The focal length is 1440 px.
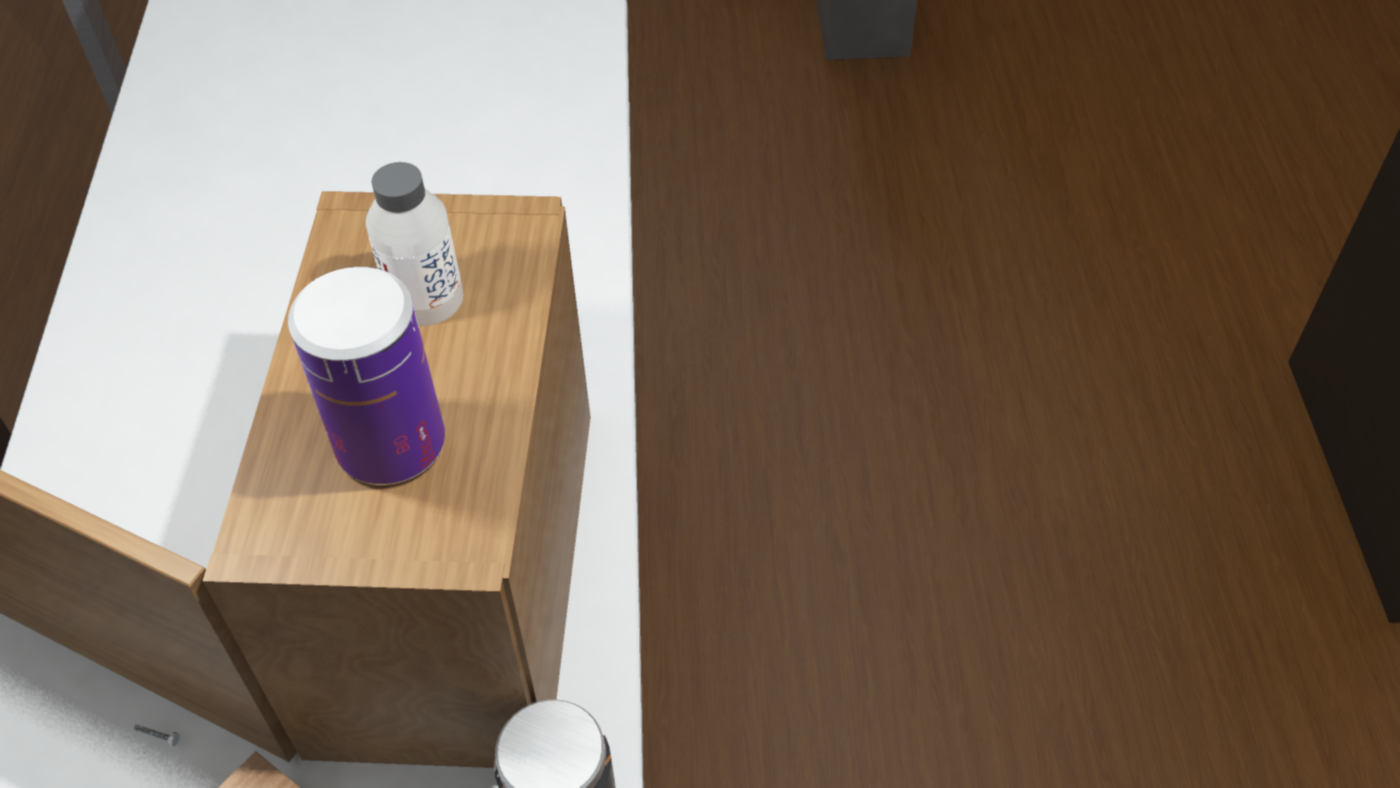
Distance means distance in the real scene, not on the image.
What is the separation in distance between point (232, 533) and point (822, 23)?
229.9 centimetres

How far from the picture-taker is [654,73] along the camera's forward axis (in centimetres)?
285.9

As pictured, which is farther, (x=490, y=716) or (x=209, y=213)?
(x=209, y=213)

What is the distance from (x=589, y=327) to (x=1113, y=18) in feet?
6.82

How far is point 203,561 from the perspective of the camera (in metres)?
1.09

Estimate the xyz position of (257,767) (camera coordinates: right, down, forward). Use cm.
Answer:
(-28.7, 24.3, 93.5)

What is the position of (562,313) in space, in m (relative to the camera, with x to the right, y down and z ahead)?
(-0.094, -0.055, 0.988)

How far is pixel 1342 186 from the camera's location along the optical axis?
2.63m

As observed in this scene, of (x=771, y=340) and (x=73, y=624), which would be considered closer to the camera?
(x=73, y=624)

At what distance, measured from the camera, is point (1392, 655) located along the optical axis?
2041 mm

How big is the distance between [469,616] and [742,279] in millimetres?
1732

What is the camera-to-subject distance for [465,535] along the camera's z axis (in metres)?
0.82

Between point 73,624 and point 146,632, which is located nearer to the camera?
point 146,632

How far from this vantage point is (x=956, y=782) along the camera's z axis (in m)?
1.93

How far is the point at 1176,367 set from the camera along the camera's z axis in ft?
7.78

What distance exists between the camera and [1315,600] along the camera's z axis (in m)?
2.10

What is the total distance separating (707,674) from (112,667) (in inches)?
44.11
